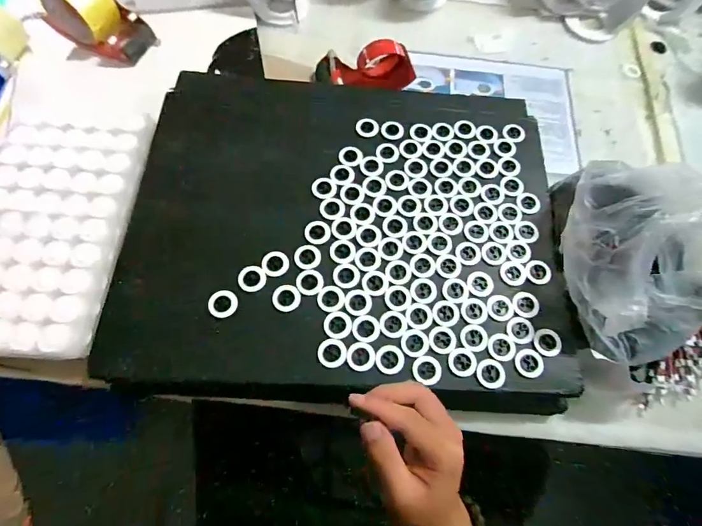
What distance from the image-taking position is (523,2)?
0.713 metres

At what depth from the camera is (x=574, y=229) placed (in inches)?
16.78

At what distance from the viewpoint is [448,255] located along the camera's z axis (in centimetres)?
45.8

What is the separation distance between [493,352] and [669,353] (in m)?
0.230

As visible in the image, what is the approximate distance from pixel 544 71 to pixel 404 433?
0.634 m

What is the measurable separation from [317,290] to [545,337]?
24.7 cm

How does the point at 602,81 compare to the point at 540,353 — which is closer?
the point at 540,353

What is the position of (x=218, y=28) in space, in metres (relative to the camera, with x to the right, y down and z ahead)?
(-0.214, -0.377, 0.652)

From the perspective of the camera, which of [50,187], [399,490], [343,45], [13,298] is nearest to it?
[399,490]

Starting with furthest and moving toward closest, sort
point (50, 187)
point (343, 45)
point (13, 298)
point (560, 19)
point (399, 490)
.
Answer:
1. point (560, 19)
2. point (343, 45)
3. point (50, 187)
4. point (13, 298)
5. point (399, 490)

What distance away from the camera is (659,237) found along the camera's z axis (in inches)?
14.07

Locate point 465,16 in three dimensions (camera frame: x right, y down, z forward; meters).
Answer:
(0.197, -0.426, 0.698)

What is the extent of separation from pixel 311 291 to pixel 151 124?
305mm

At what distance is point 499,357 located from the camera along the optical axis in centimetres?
41.8

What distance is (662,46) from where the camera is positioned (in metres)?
0.725

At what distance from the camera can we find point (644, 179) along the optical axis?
0.456 m

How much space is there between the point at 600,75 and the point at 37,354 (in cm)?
88.4

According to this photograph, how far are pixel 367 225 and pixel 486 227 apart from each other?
14.1 centimetres

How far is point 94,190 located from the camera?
0.474m

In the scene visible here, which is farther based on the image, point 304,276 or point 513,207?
point 513,207

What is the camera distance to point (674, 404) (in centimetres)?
47.7

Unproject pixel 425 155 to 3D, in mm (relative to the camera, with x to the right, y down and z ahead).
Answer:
(95, -136, 511)

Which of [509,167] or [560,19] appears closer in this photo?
[509,167]
